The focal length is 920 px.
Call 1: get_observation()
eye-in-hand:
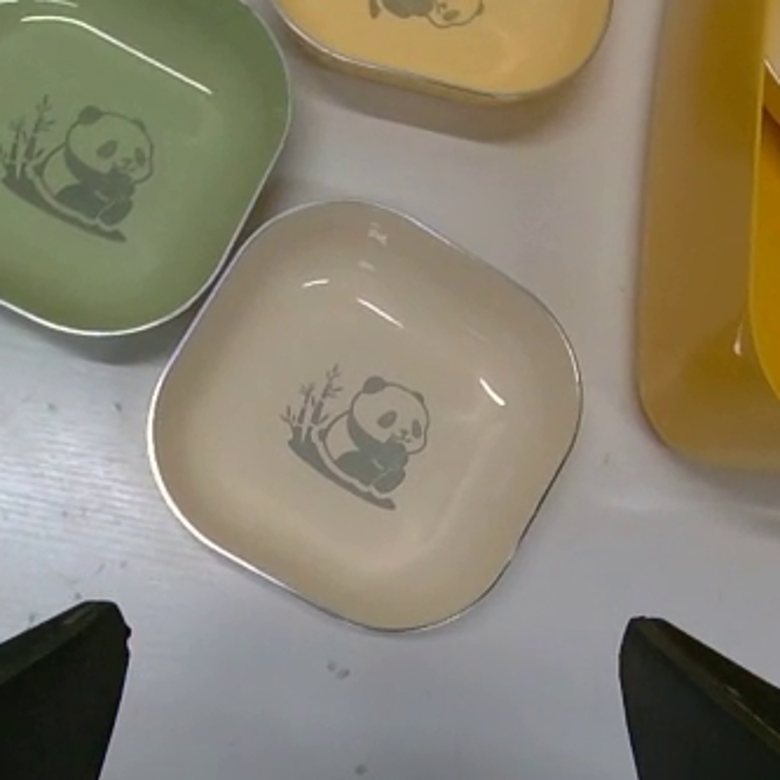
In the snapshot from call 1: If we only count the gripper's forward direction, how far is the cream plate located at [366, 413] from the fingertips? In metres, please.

0.187

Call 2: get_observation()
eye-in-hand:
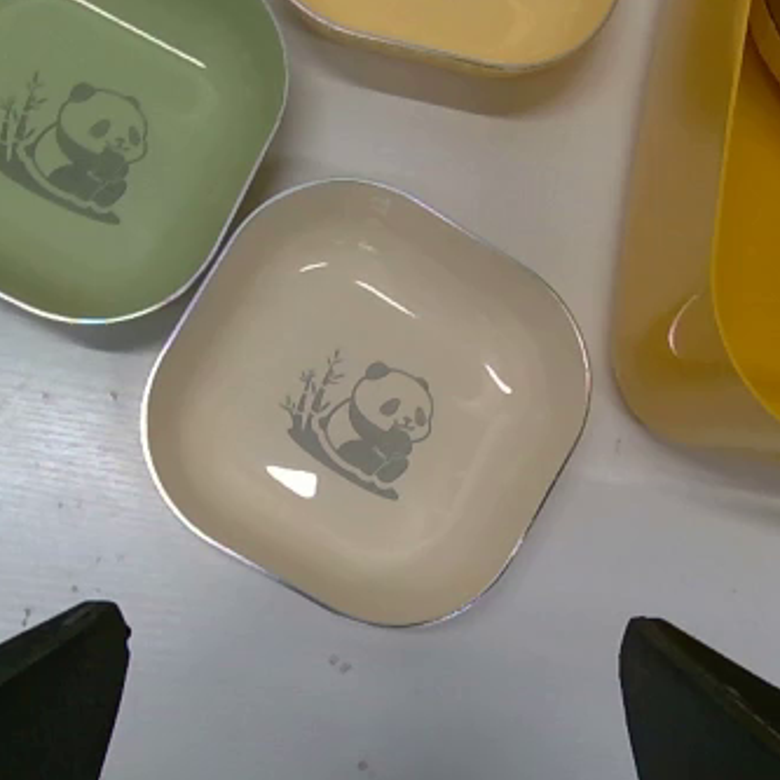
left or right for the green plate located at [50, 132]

left

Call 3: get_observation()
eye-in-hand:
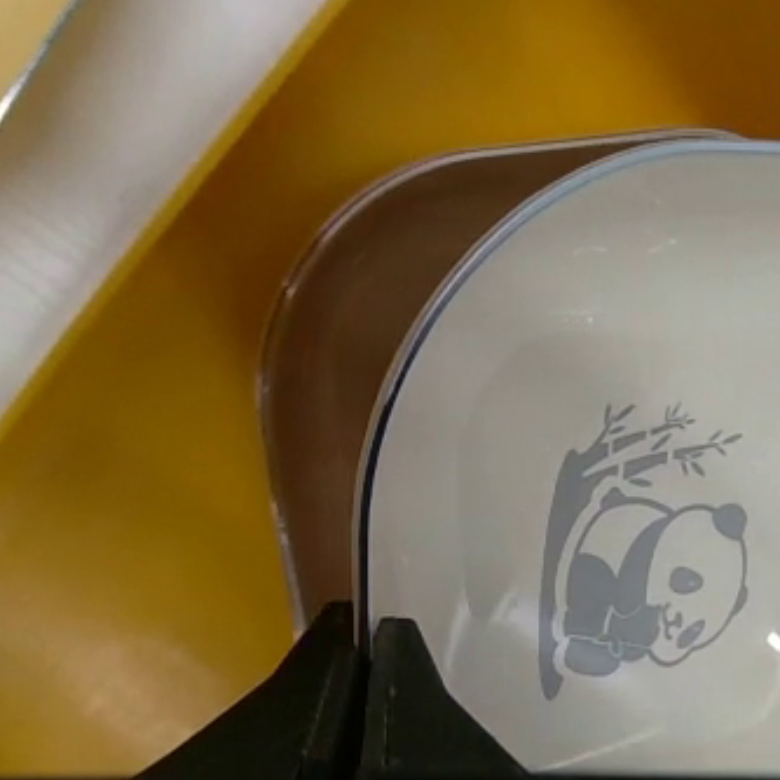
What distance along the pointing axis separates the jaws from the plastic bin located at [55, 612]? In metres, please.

0.043

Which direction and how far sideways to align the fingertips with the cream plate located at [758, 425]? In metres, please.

0.072 right

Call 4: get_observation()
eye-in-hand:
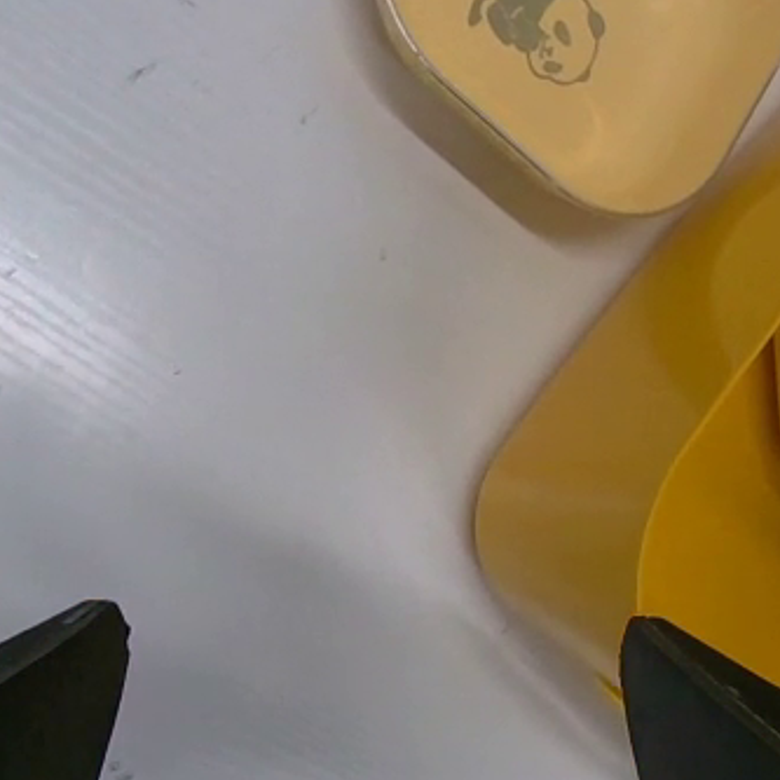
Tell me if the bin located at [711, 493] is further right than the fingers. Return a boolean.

True

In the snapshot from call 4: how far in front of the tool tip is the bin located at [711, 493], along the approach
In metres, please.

0.160

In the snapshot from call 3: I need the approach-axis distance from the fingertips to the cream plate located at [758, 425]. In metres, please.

0.043

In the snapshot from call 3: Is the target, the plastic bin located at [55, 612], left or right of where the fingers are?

left

